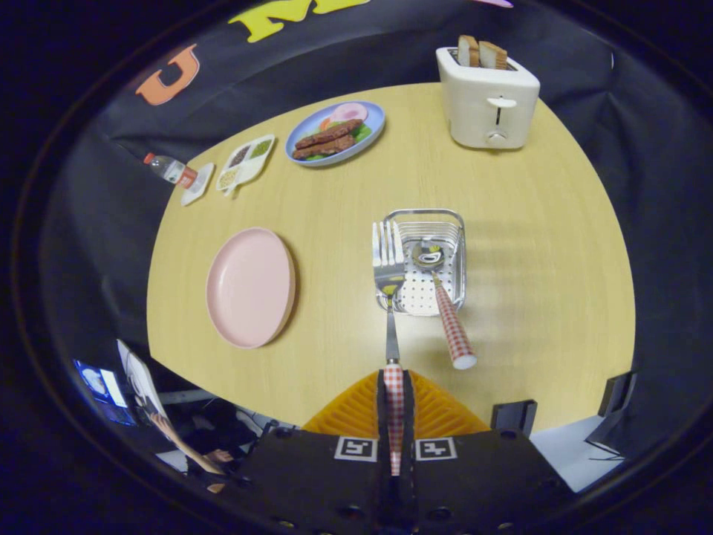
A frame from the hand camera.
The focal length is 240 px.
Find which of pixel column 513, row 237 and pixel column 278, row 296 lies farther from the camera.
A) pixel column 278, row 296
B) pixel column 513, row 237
A) pixel column 278, row 296
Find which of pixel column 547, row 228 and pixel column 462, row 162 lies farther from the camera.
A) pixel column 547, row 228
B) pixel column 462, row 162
B) pixel column 462, row 162
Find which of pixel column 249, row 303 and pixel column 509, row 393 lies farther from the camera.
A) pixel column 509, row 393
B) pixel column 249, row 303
B) pixel column 249, row 303
